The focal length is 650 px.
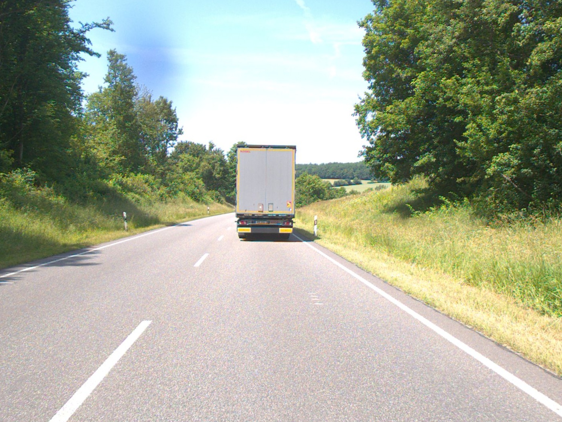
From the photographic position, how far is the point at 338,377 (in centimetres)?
587

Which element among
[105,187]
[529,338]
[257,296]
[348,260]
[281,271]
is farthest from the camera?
[105,187]

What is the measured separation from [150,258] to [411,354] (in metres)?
12.6

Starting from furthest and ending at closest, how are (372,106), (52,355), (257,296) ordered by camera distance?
(372,106)
(257,296)
(52,355)

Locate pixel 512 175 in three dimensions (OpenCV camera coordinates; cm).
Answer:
(765, -113, 2162)

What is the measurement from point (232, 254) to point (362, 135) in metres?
21.6

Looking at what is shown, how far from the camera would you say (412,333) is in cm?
804

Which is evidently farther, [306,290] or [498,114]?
[498,114]

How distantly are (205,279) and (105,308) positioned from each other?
400 cm

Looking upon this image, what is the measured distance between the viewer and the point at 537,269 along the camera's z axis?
10.7m

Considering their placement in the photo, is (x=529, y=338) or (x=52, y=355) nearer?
(x=52, y=355)

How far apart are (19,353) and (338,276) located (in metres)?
8.82

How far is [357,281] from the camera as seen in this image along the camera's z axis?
44.6 ft

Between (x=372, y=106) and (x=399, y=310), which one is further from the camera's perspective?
(x=372, y=106)

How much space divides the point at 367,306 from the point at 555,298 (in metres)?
2.95

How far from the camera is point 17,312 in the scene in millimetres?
9236

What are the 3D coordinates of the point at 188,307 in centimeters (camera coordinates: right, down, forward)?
(-140, 140, 986)

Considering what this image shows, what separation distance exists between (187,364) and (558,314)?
6245 millimetres

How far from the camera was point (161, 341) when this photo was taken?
7.36 metres

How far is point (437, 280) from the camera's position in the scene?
1376 centimetres

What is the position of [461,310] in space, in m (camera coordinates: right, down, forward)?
(2.61, 1.37, 9.49)

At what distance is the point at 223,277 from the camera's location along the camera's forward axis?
46.3 ft

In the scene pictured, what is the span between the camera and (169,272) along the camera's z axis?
48.7 feet
